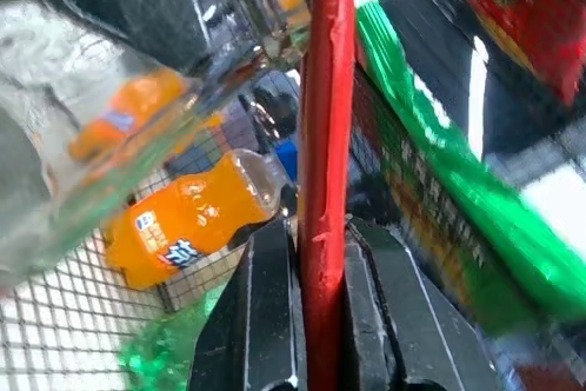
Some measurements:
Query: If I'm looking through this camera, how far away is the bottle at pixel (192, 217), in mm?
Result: roughly 326 millimeters
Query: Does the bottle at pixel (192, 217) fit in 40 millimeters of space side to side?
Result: no
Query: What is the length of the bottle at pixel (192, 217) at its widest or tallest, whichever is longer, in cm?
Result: roughly 14.1 centimeters
